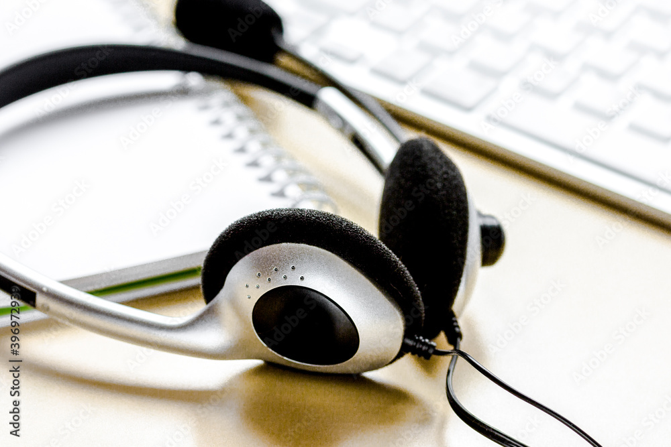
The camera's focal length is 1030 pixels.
Query: which one is more distant the silver ear cup housing @ (322, 281) or the silver headband arm @ (357, 126)
Result: silver headband arm
Query: Give the depth of the surface at (526, 379) relative to the camera. Report lengths in m.
Result: 0.277
Query: Is it the case that the surface at (394, 39) lies farther from the camera than the surface at (651, 274)? Answer yes or no.
Result: yes
Query: Quick one: depth of the surface at (148, 147)? Report lengths in m.
Result: 0.330
